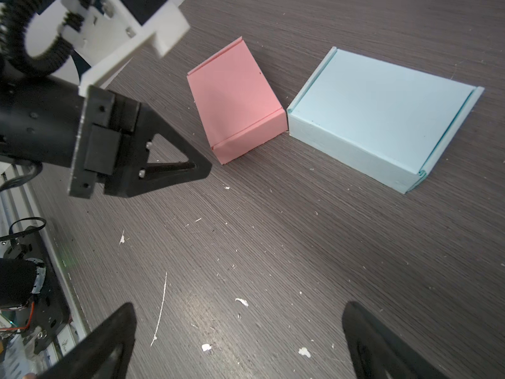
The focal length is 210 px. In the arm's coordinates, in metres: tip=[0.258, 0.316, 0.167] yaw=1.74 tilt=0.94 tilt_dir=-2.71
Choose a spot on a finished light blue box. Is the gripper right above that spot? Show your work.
Finished light blue box: pixel (382, 115)
Where the gripper would land: (286, 301)
Gap right in the image ≈ 0.120 m
Gap up in the image ≈ 0.164 m
Image right, in the arm's axes = (cos(yaw), sin(yaw)) = (cos(1.74), sin(1.74)) = (-0.168, 0.986)
Image up, in the arm's axes = (-sin(yaw), cos(yaw)) = (-0.986, -0.168)
Move = gap right × image right + gap up × image up = 0.120 × (-0.168, 0.986) + 0.164 × (-0.986, -0.168) = (-0.182, 0.091) m
Goal = tip + move = (0.258, 0.316) + (-0.182, 0.091) = (0.076, 0.407) m
Length of the move = √((-0.182)² + 0.091²) = 0.203 m
Lined up (within 0.02 m)? 0.203 ≥ 0.02, so no
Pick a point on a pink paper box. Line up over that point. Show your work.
Pink paper box: pixel (243, 116)
Where the gripper would land: (286, 301)
Gap right in the image ≈ -0.030 m
Gap up in the image ≈ 0.205 m
Image right, in the arm's axes = (cos(yaw), sin(yaw)) = (cos(1.74), sin(1.74)) = (-0.168, 0.986)
Image up, in the arm's axes = (-sin(yaw), cos(yaw)) = (-0.986, -0.168)
Move = gap right × image right + gap up × image up = -0.030 × (-0.168, 0.986) + 0.205 × (-0.986, -0.168) = (-0.197, -0.064) m
Goal = tip + move = (0.258, 0.316) + (-0.197, -0.064) = (0.061, 0.252) m
Length of the move = √((-0.197)² + (-0.064)²) = 0.207 m
Lined up before the move (within 0.02 m)? 0.207 ≥ 0.02, so no
